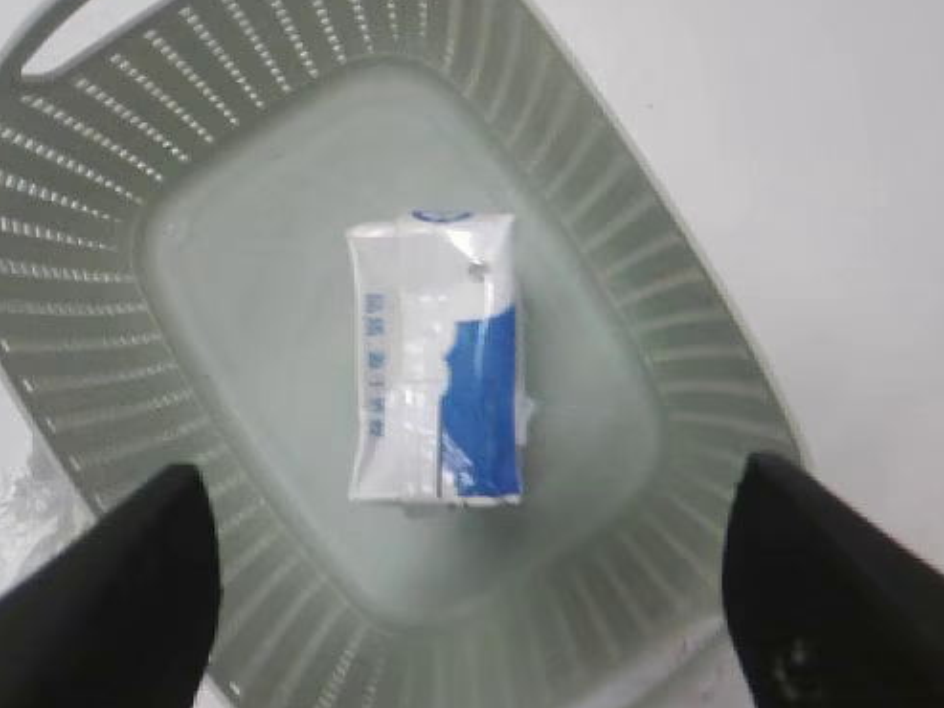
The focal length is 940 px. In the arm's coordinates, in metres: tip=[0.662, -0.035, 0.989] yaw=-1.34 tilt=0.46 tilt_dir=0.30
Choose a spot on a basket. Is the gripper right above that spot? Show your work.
Basket: pixel (146, 203)
Where the gripper would land: (488, 432)
Error right in the image ≈ -0.116 m
Error up in the image ≈ 0.078 m
Image right, in the arm's axes = (cos(yaw), sin(yaw)) = (cos(-1.34), sin(-1.34)) = (0.229, -0.973)
Image up, in the arm's axes = (-sin(yaw), cos(yaw)) = (0.973, 0.229)
Move = error right × image right + error up × image up = -0.116 × (0.229, -0.973) + 0.078 × (0.973, 0.229) = (0.049, 0.131) m
Goal = tip + move = (0.662, -0.035) + (0.049, 0.131) = (0.711, 0.096) m
Length of the move = √(0.049² + 0.131²) = 0.140 m
Lined up (within 0.02 m)? 0.140 ≥ 0.02, so no
